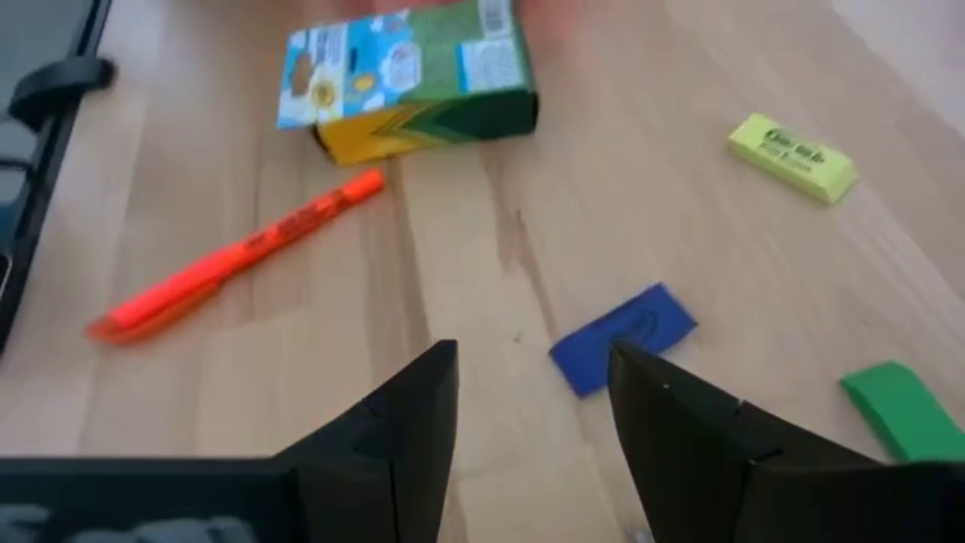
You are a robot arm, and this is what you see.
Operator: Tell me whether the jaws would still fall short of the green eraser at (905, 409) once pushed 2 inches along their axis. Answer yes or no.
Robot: no
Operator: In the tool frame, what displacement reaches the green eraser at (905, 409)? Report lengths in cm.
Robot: 12.2 right, 3.8 down and 3.2 forward
